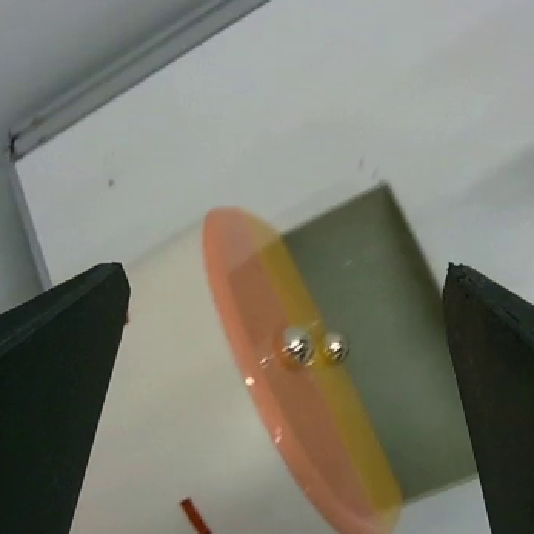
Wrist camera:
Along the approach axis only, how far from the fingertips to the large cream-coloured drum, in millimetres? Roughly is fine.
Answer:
Around 9 mm to go.
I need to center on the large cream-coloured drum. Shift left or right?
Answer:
It's left for the large cream-coloured drum.
